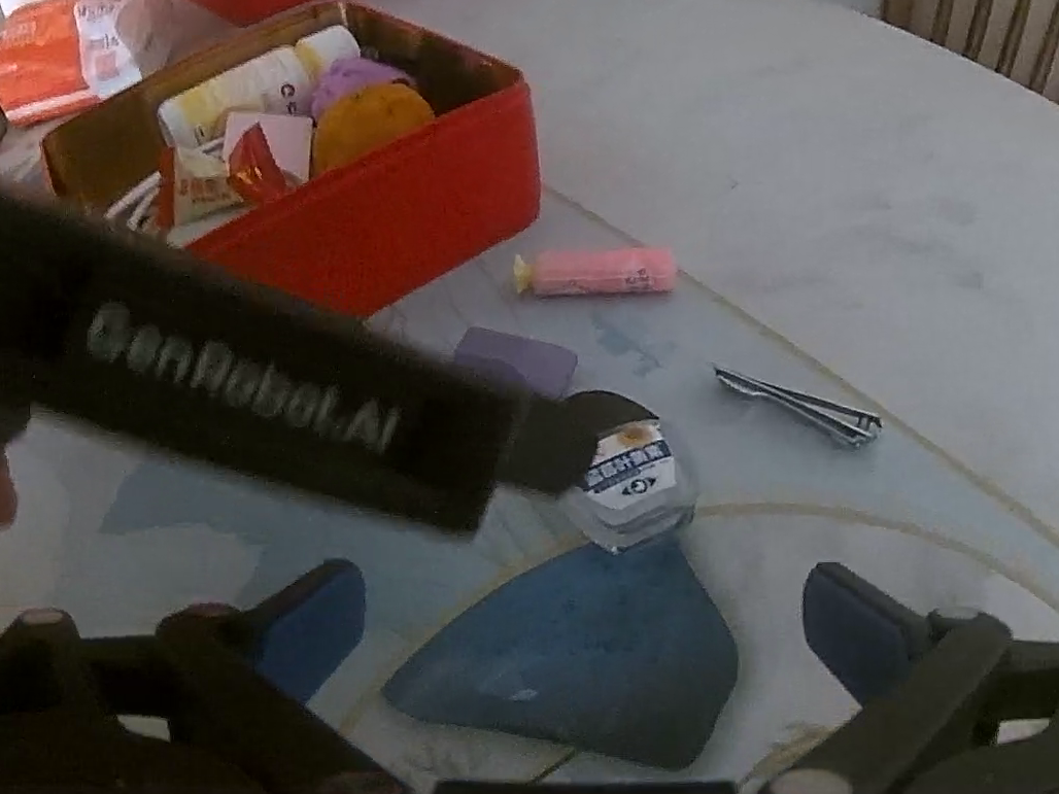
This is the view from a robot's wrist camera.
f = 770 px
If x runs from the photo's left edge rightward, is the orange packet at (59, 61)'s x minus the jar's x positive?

no

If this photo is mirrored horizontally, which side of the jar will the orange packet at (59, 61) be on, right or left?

right

